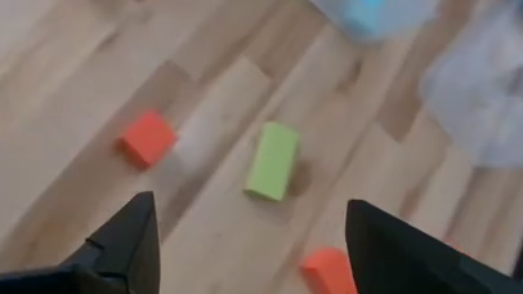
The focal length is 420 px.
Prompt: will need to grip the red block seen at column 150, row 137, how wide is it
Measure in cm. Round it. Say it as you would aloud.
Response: three centimetres

